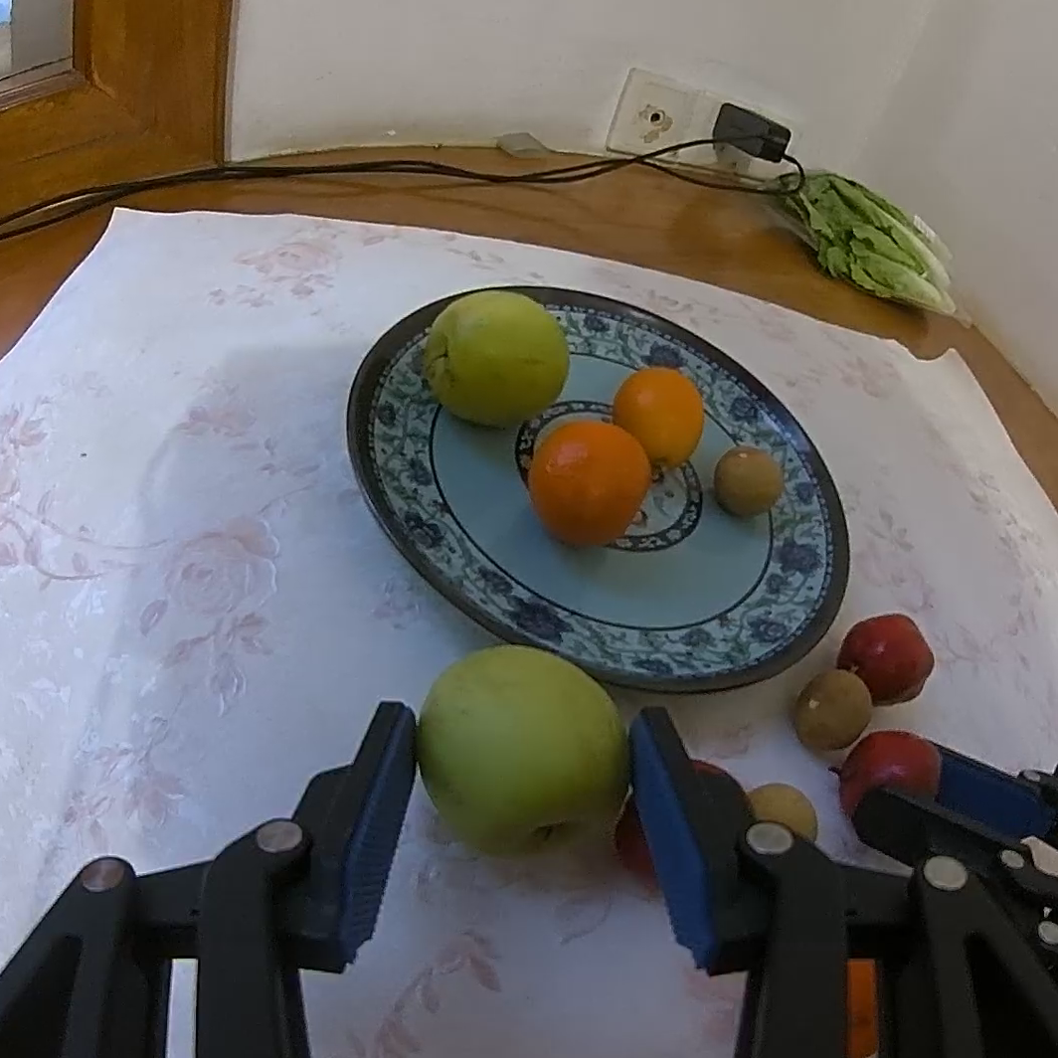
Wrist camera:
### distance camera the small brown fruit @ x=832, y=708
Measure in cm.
15.6 cm.

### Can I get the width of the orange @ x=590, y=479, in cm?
3.3 cm.

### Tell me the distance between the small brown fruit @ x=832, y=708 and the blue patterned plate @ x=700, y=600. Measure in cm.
5.2 cm.

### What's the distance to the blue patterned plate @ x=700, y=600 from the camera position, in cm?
18.1 cm.

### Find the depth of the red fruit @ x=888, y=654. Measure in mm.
163 mm.

